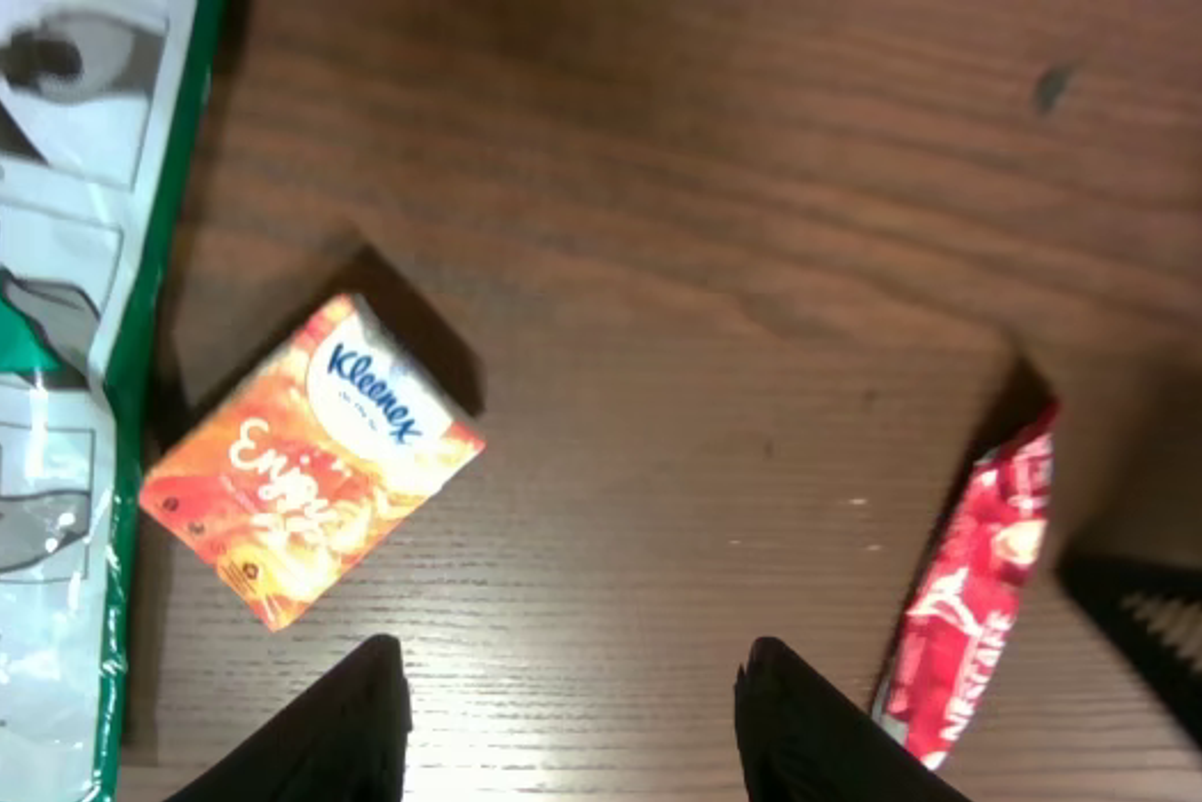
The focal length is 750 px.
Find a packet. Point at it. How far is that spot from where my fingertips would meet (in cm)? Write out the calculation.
Where the fingertips would meet: pixel (559, 676), depth ≈ 9.5 cm
Packet: pixel (339, 438), depth ≈ 18.0 cm
Ahead = object depth - fingertip depth = 18.0 - 9.5 = 8.5 cm
Right of the fingertips ≈ -5.4 cm
Down from the fingertips ≈ -2.7 cm
Distance = √(ahead² + right² + down²) = √(8.5² + (-5.4)² + (-2.7)²) = 10.4 cm
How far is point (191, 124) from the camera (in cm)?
16.9
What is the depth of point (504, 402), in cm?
21.8
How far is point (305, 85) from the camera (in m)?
0.194
